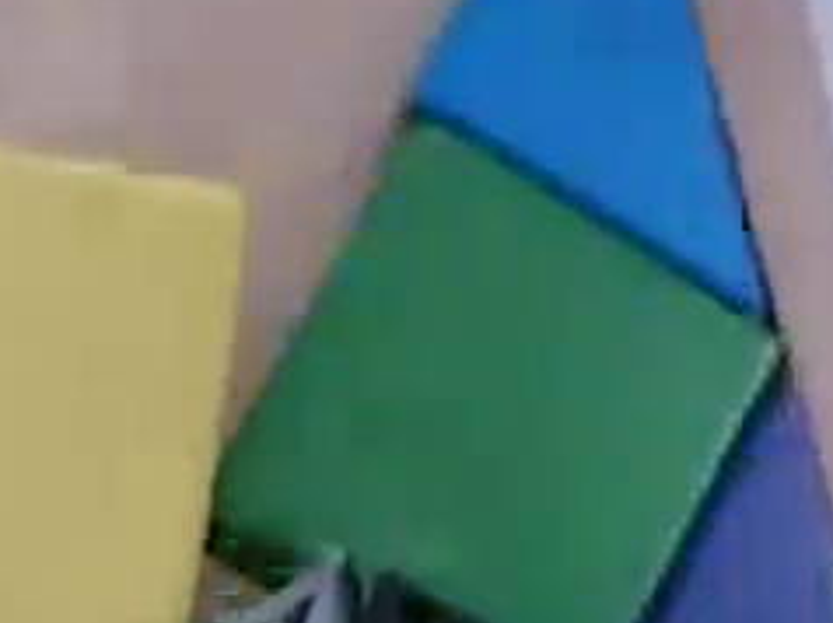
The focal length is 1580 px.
Operator: If the items were listed from top to bottom as they appear in the image, would the blue triangle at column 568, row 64 come after the green square?
1. no
2. yes
Robot: 1. no
Operator: To slide the blue triangle to the horizontal centre of the photo, which way should it move, left or right?
1. right
2. left
Robot: 2. left
